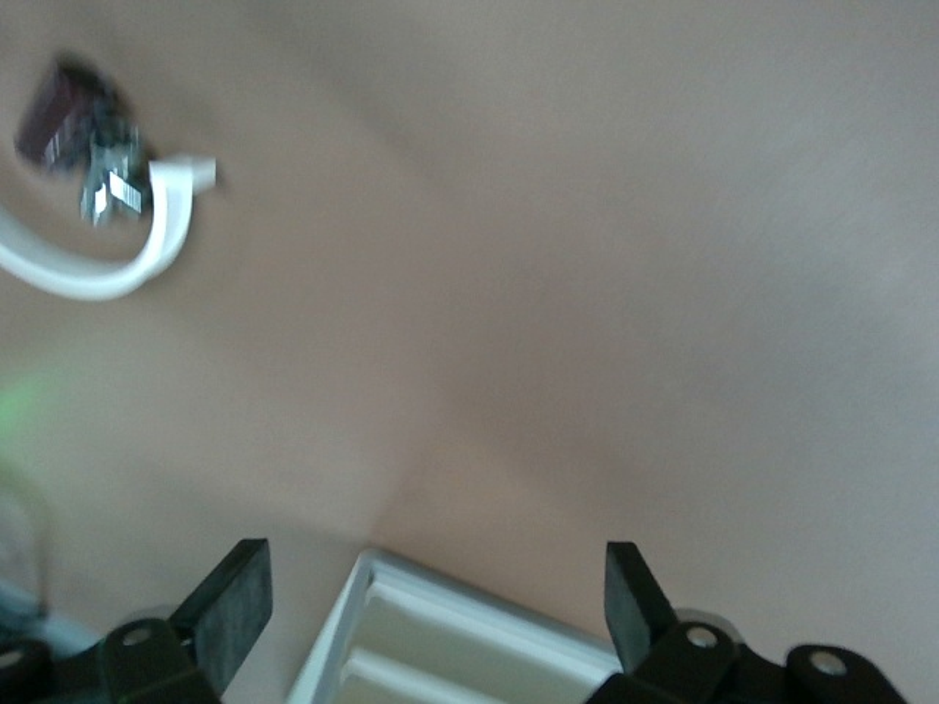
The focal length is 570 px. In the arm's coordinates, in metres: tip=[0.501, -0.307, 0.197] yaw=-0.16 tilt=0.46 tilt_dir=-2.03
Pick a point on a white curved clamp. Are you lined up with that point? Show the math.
White curved clamp: pixel (69, 275)
Spot straight below the gripper: (504, 291)
Gap right in the picture ~ -0.284 m
Gap up in the picture ~ 0.002 m
Picture right, in the arm's axes = (cos(yaw), sin(yaw)) = (cos(-0.16), sin(-0.16)) = (0.987, -0.159)
Picture up, in the arm's axes = (-sin(yaw), cos(yaw)) = (0.159, 0.987)
Move = gap right * picture right + gap up * picture up = -0.284 * (0.987, -0.159) + 0.002 * (0.159, 0.987) = (-0.280, 0.047) m
Target = tip + move = (0.501, -0.307) + (-0.280, 0.047) = (0.221, -0.260) m
Distance to move = sqrt((-0.280)**2 + 0.047**2) = 0.284 m
Lined up (within 0.02 m)? 0.284 >= 0.02, so no
